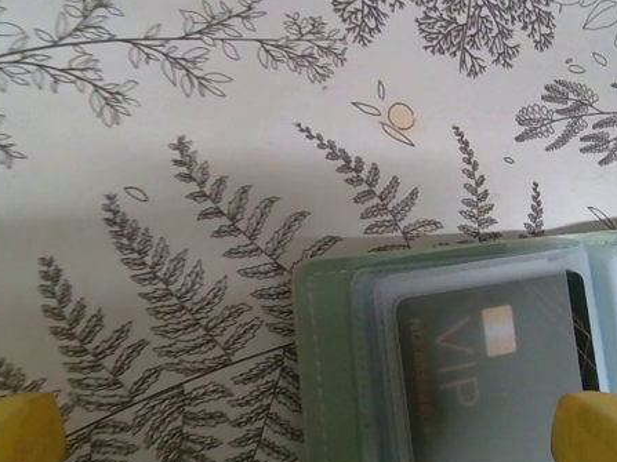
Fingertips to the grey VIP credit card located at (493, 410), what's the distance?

Around 4.6 cm to the grey VIP credit card located at (493, 410).

